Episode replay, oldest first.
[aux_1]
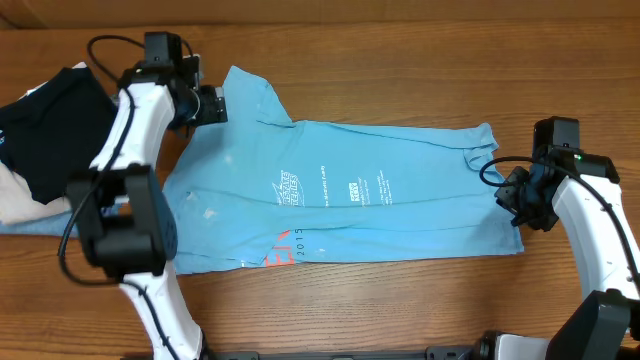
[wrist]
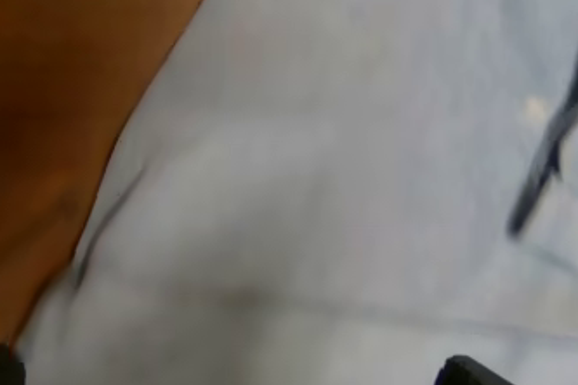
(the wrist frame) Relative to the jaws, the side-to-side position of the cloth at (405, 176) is 5.0 cm to the right.
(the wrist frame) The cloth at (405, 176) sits 16.3 cm from the camera.
